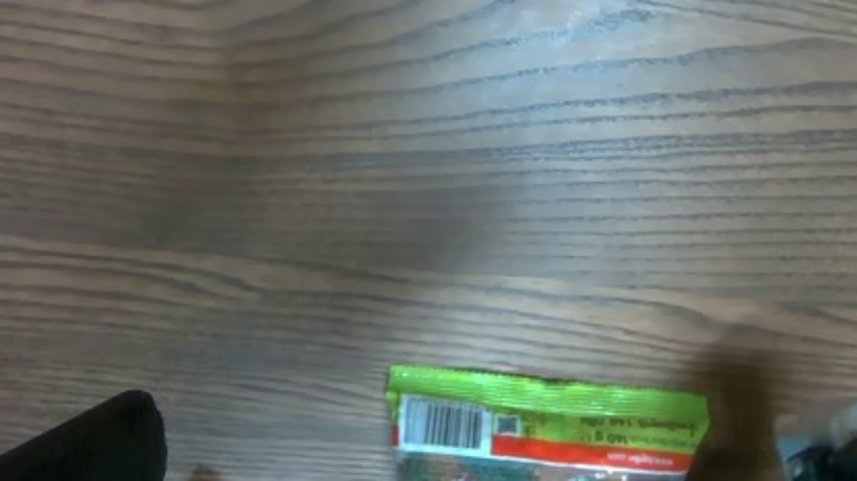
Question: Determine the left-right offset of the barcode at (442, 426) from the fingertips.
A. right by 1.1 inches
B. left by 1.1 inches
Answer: B. left by 1.1 inches

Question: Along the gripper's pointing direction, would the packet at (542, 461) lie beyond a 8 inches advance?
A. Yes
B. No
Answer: B. No

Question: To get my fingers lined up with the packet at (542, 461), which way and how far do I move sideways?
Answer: Right by 0.7 inches.

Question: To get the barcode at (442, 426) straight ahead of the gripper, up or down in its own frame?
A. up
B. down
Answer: B. down

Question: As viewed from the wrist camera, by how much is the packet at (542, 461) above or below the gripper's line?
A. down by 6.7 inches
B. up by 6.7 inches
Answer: A. down by 6.7 inches

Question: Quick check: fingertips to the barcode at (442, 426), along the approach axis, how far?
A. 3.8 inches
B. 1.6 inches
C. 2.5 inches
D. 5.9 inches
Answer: D. 5.9 inches

